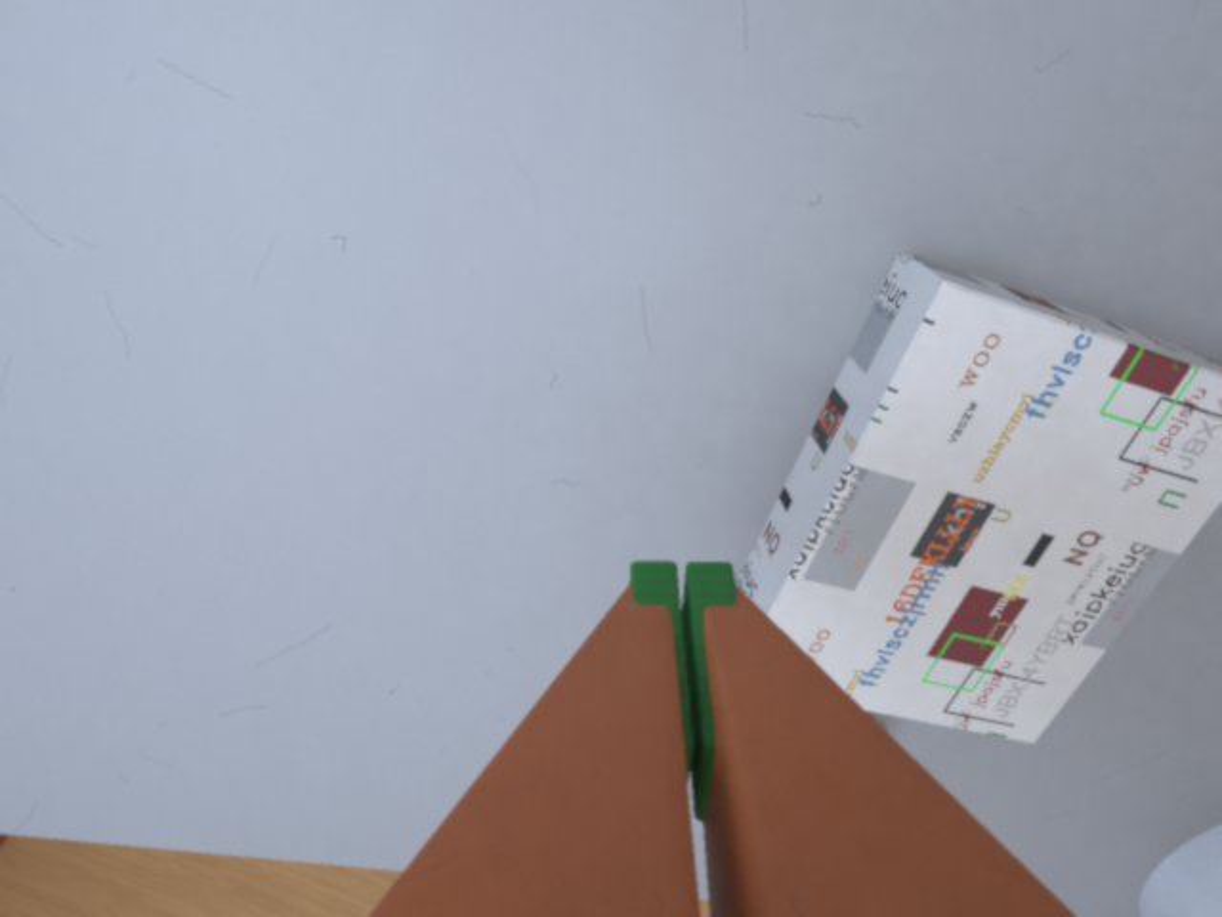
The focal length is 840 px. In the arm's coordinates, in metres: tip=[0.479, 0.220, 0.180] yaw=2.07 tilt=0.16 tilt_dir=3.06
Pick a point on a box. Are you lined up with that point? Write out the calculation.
Box: at (986, 501)
Where the gripper would land: (616, 352)
Offset right in the image ≈ 0.084 m
Offset up in the image ≈ -0.028 m
Image right, in the arm's axes = (cos(yaw), sin(yaw)) = (cos(2.07), sin(2.07)) = (-0.479, 0.878)
Image up, in the arm's axes = (-sin(yaw), cos(yaw)) = (-0.878, -0.479)
Move = offset right × image right + offset up × image up = 0.084 × (-0.479, 0.878) + (-0.028) × (-0.878, -0.479) = (-0.016, 0.087) m
Target = tip + move = (0.479, 0.220) + (-0.016, 0.087) = (0.463, 0.307) m
Length of the move = √((-0.016)² + 0.087²) = 0.088 m
Lined up (within 0.02 m)? 0.088 ≥ 0.02, so no
